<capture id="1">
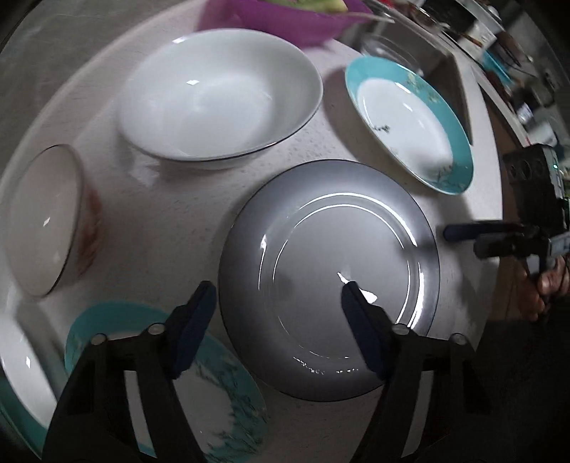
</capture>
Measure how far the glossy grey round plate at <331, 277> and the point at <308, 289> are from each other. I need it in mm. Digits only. 30
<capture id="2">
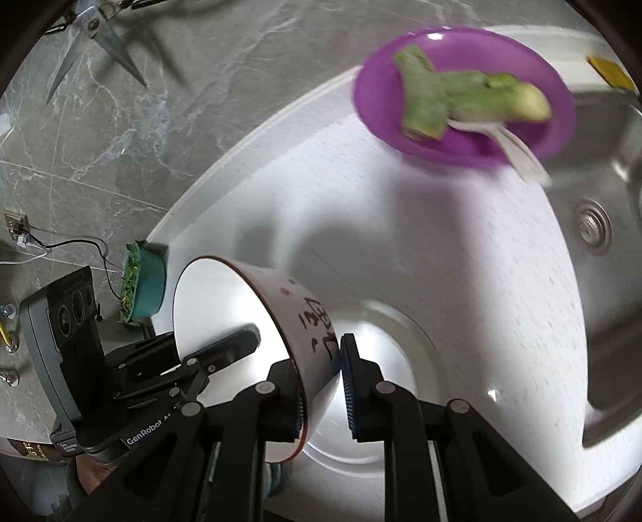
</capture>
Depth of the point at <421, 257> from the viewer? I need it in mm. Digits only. 217
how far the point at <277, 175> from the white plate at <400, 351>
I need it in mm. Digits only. 294
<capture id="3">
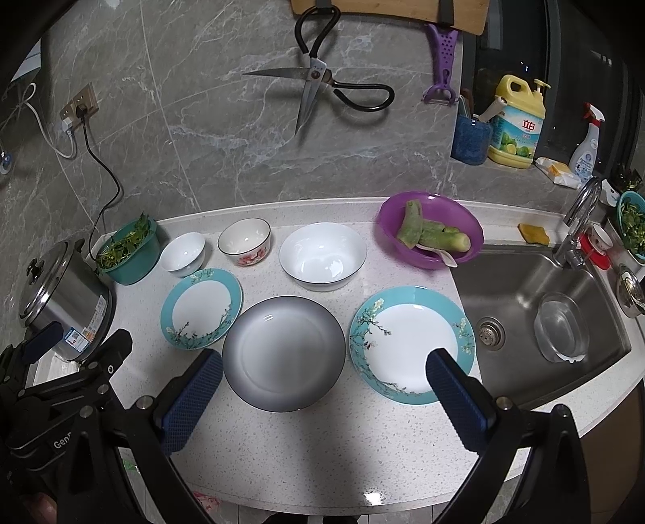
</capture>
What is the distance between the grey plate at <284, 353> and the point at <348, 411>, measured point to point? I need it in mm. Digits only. 134
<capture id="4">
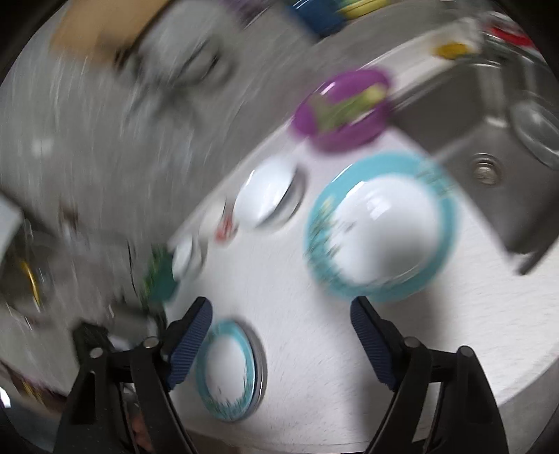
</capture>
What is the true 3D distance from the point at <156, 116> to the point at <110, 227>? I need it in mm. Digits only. 421
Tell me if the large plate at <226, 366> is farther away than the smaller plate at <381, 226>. yes
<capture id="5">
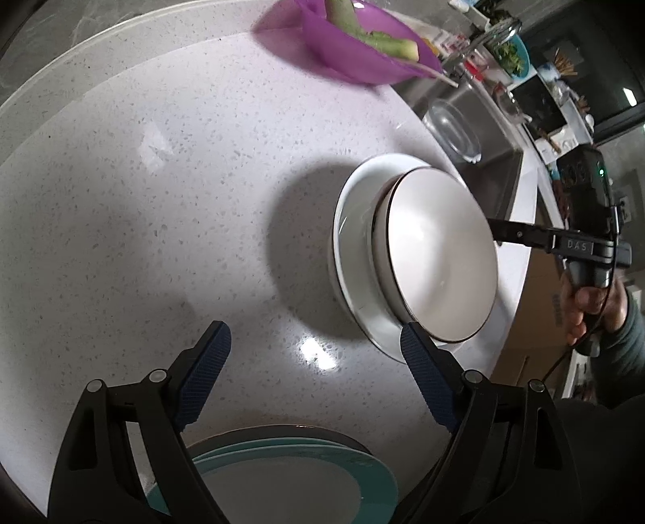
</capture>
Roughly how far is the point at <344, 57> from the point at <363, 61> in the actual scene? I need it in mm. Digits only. 30
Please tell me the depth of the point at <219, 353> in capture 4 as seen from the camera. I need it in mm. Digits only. 349
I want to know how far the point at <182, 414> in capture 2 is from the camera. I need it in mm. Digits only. 59
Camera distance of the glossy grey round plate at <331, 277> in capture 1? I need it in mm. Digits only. 245
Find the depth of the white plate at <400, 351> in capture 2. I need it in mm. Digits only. 198
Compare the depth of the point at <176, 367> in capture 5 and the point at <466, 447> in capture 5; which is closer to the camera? point at <466, 447> in capture 5
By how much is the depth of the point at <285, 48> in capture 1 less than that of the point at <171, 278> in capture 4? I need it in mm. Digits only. 395
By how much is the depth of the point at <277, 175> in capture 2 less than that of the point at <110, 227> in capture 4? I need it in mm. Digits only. 209
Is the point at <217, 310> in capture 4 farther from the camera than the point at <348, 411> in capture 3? yes
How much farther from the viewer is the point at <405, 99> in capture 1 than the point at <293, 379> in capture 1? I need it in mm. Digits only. 109
